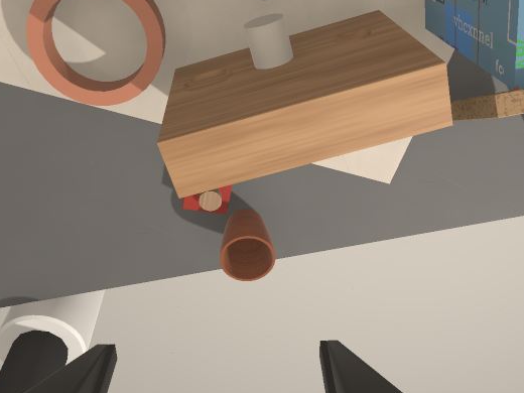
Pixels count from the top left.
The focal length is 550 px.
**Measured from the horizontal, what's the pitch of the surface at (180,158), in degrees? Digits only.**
0

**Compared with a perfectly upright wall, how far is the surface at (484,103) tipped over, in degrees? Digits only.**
0

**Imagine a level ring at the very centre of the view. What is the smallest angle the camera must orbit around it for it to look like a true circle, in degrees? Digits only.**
30

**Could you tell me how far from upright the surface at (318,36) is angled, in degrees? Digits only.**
0

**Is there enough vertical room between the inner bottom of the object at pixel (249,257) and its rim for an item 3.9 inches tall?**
No.

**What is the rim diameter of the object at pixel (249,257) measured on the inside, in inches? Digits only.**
1.7

